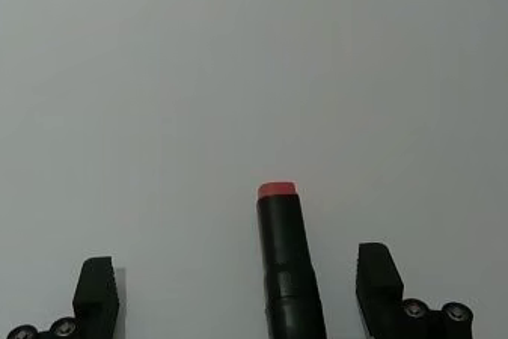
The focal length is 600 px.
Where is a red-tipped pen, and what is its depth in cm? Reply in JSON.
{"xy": [281, 252], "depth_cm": 17.8}
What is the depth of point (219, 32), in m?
0.253
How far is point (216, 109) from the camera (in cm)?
23.3
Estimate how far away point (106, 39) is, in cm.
25.0
